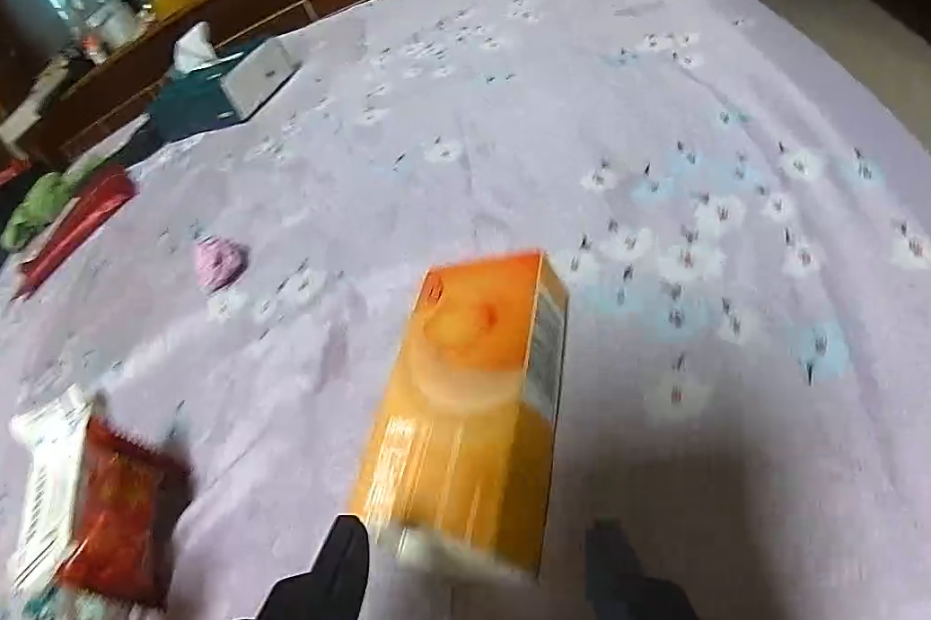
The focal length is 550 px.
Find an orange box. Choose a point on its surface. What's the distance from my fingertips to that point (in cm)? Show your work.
Where the fingertips would meet: at (478, 539), depth ≈ 12.9 cm
Orange box: at (468, 397), depth ≈ 16.1 cm
Forward = object depth − fingertip depth = 16.1 − 12.9 = 3.2 cm
Right of the fingertips ≈ -0.3 cm
Down from the fingertips ≈ -3.4 cm
Distance = √(forward² + right² + down²) = √(3.2² + (-0.3)² + (-3.4)²) = 4.7 cm
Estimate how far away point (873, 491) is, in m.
0.13
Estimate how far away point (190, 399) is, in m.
0.24
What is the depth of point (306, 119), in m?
0.38
